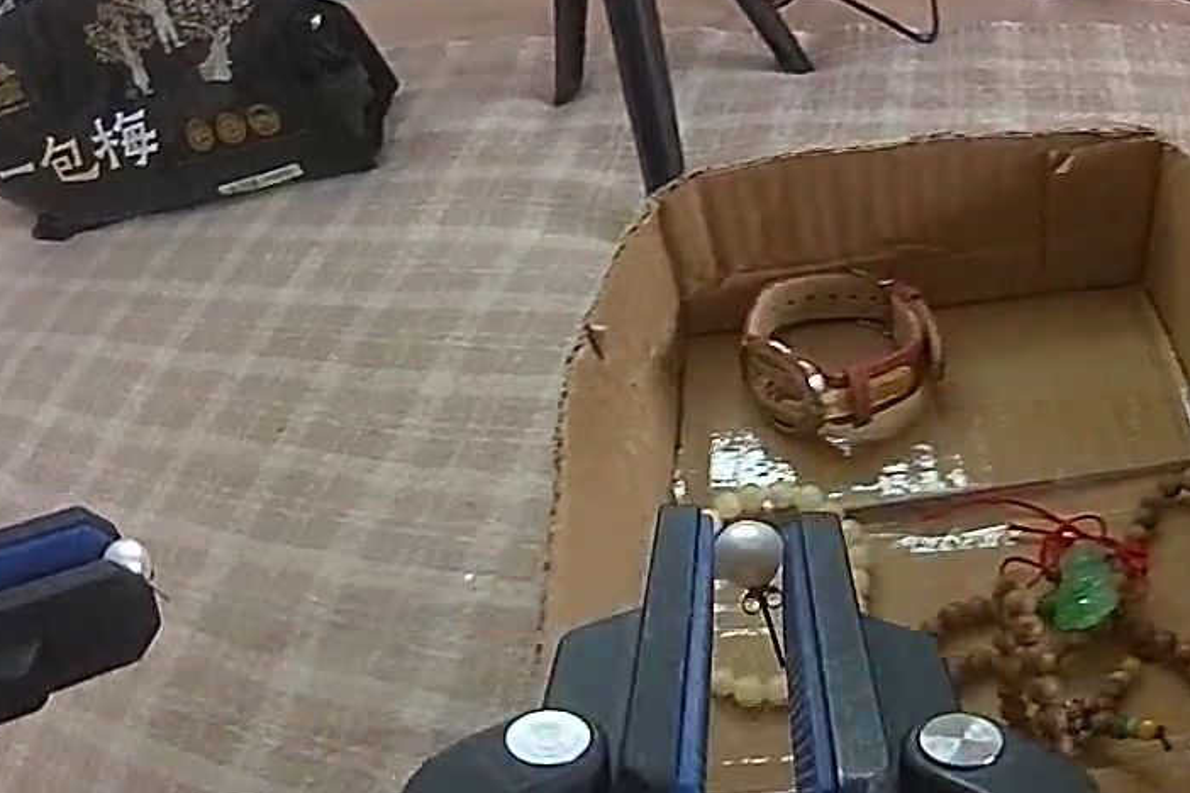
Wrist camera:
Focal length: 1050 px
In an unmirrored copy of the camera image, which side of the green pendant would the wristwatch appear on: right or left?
left
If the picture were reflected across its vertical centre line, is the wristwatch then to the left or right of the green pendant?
right
